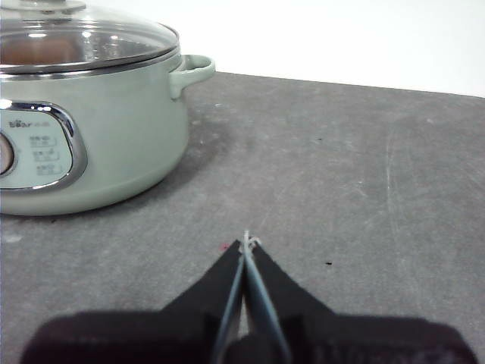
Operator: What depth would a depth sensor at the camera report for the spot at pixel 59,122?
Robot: 10 inches
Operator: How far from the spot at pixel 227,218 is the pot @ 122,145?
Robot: 5 inches
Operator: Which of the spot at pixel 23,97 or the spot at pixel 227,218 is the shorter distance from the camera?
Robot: the spot at pixel 23,97
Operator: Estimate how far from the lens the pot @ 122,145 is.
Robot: 11 inches
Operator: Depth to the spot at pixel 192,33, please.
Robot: 28 inches
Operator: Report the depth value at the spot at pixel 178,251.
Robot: 11 inches
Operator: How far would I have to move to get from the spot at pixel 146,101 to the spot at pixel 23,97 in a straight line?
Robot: 3 inches
